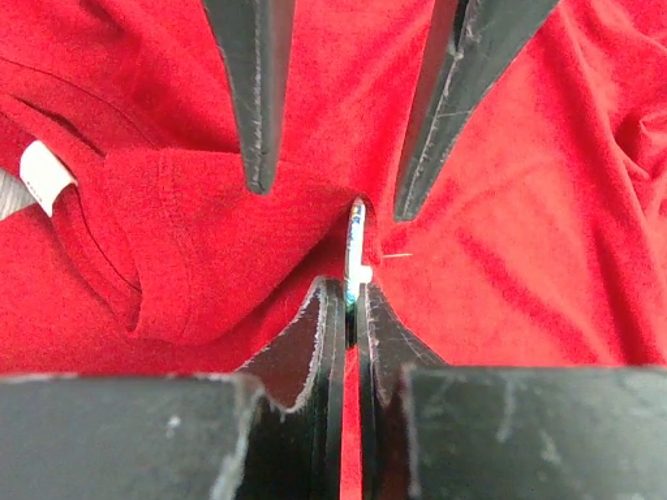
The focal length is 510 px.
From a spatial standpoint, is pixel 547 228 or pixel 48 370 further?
pixel 547 228

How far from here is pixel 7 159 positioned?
23.8 cm

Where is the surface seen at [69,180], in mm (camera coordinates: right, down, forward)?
(-109, -29, 215)

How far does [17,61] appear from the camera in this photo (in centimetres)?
24.7

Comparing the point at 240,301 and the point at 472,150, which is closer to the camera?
the point at 240,301

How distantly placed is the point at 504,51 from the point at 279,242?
0.109 meters

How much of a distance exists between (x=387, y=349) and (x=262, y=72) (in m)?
0.063

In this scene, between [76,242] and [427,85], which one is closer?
[427,85]

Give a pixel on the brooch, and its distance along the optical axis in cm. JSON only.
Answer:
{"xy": [356, 242], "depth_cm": 13.3}

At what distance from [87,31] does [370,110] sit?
15.2cm

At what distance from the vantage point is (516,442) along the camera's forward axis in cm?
3.2

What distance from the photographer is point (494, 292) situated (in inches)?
11.57

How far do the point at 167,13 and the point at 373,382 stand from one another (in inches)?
10.15

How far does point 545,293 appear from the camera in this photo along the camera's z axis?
11.75 inches

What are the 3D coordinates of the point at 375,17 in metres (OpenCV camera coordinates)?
(0.026, -0.143, 0.308)

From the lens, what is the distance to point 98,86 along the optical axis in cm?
25.4

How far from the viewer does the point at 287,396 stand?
0.233 ft

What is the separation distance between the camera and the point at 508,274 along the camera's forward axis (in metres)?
0.297
